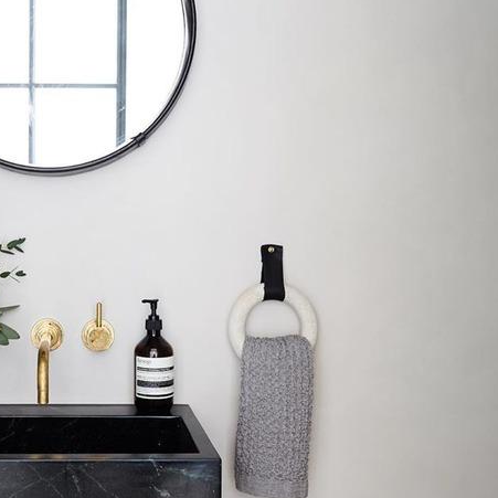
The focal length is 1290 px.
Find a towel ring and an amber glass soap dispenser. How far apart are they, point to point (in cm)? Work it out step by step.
Towel ring: at (256, 299), depth ≈ 235.3 cm
Amber glass soap dispenser: at (154, 368), depth ≈ 230.5 cm
Offset in the image plane ≈ 22.2 cm
Depth offset = 235.3 - 230.5 = 4.8 cm
Total distance = √(offset in the image plane² + depth offset²) = √(22.2² + 4.8²) = 22.7 cm
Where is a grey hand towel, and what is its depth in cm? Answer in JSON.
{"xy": [274, 417], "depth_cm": 228.1}
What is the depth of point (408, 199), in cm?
240.0
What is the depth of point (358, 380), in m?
2.377
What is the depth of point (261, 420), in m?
2.285
